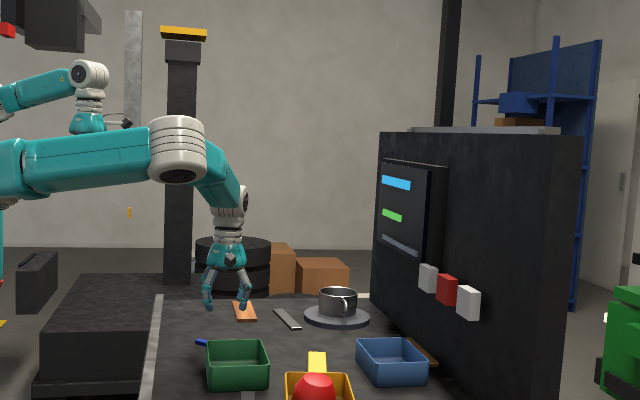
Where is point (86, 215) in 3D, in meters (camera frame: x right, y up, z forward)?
(-2.631, -0.175, 6.753)

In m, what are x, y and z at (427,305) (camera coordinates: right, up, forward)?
(0.235, -0.231, 1.310)

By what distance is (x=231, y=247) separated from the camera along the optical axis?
4.031 ft

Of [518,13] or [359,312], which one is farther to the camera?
[518,13]

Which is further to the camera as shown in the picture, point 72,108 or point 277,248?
point 72,108

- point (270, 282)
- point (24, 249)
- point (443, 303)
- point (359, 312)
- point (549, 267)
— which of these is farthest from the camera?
point (24, 249)

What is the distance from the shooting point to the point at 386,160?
1524 mm

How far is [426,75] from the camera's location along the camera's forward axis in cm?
744.7

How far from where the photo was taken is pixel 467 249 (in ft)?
3.723

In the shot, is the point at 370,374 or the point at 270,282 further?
the point at 270,282

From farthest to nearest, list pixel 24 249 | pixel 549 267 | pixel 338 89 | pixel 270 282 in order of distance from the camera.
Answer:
pixel 338 89 → pixel 24 249 → pixel 270 282 → pixel 549 267

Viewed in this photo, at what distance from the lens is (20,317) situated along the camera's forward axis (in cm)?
427.1

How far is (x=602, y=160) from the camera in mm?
6227

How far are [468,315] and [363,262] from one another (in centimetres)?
575.6

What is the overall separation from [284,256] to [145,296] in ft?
5.713

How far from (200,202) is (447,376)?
605.6cm

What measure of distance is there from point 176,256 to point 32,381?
119.0 centimetres

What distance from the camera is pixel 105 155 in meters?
0.933

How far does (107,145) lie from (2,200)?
0.194m

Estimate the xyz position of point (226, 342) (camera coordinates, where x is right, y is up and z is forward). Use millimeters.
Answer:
(-187, -285, 1198)

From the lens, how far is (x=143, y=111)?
6758mm

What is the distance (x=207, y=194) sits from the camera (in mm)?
1113

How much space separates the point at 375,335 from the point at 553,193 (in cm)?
66.7
